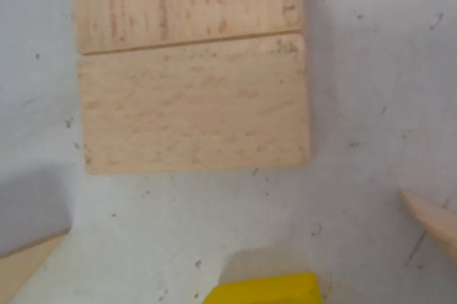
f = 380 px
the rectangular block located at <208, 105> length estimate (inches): 2.4
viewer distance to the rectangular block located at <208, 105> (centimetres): 9.5
